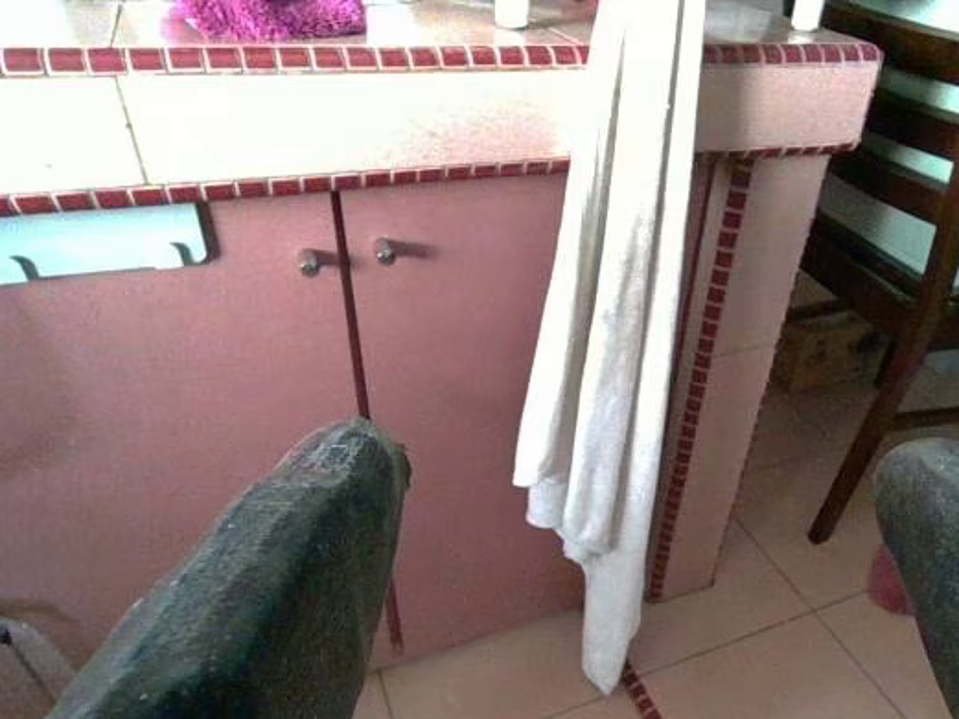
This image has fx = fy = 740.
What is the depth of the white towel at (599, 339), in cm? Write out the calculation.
Real size ≈ 11.5 cm
Edge pixels: (540, 332), (674, 349)
Size in pixels = √((674 − 540)² + (349 − 332)²) = 135 px
Distance from the camera = focal length × real size ÷ size in pixels = 740 × 11.5 ÷ 135 = 63.0 cm
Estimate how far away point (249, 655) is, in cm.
5.9
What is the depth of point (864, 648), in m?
1.029
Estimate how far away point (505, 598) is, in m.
0.961
